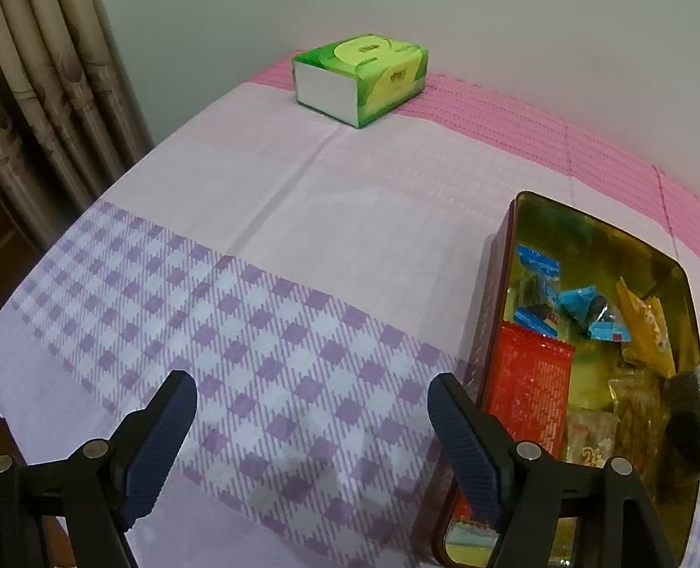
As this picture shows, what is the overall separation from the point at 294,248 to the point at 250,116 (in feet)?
0.663

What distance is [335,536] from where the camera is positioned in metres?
0.150

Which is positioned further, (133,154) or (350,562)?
(133,154)

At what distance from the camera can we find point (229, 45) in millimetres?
519

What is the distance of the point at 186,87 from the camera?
0.636m

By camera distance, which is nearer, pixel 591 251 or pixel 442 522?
pixel 442 522

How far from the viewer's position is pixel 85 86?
0.571 metres

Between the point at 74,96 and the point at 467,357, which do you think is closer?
the point at 467,357

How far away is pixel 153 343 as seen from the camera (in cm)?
20.4

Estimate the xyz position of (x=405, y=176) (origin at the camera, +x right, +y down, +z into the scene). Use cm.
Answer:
(5.0, -9.2, 30.0)

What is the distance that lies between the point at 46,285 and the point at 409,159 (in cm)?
34.3

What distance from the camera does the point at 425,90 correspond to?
1.312 feet

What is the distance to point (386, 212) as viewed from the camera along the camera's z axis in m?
0.274

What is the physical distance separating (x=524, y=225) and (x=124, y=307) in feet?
0.981

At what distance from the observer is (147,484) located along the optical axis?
0.065 metres

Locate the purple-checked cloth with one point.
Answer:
(203, 303)

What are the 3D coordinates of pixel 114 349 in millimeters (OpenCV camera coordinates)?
(-155, 45, 199)

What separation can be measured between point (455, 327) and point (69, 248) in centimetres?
31.7
